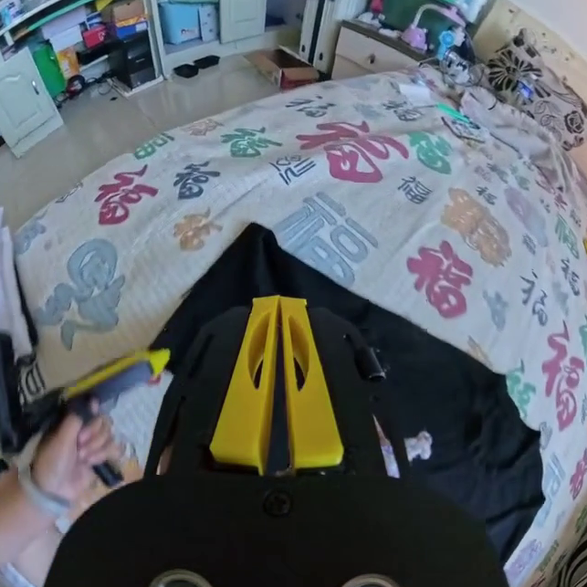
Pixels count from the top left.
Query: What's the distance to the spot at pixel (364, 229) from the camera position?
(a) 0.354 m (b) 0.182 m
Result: (a)
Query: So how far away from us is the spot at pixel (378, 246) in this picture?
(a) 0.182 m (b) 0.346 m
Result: (b)
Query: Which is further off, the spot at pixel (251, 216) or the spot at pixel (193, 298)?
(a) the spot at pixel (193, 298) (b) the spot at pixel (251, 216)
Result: (b)
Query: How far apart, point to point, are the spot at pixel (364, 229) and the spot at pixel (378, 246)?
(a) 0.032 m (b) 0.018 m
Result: (a)
